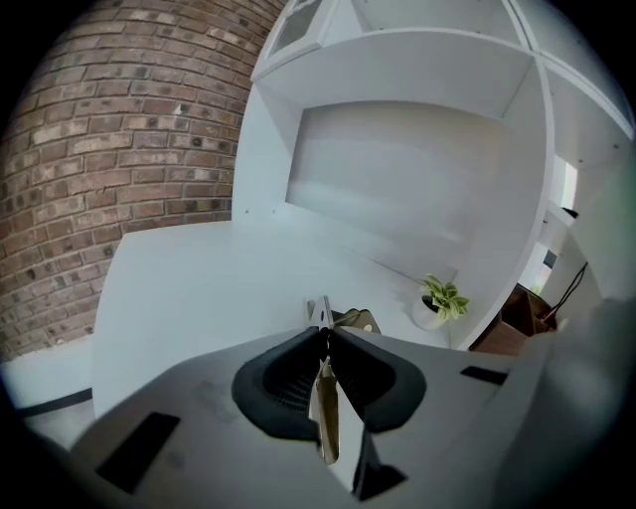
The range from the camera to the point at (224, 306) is 172 mm.
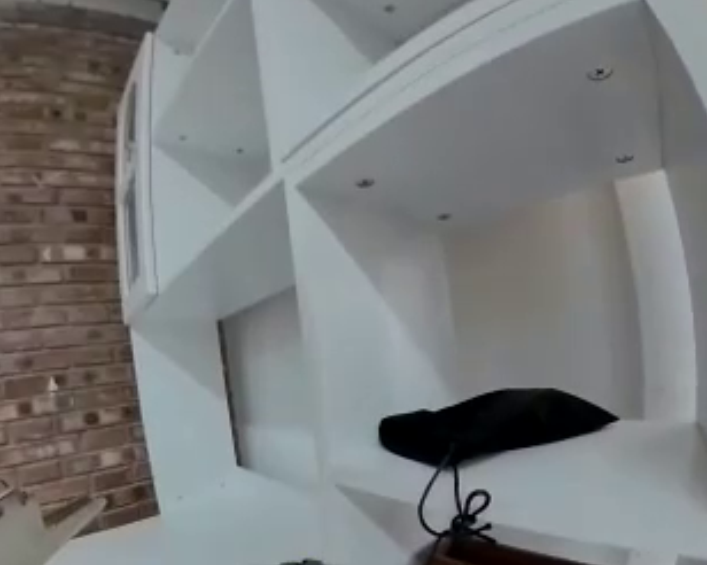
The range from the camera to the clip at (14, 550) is 98 mm.
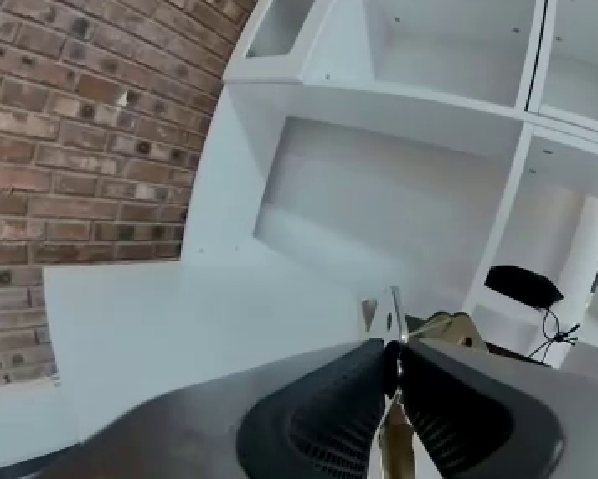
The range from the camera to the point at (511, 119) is 229 mm.
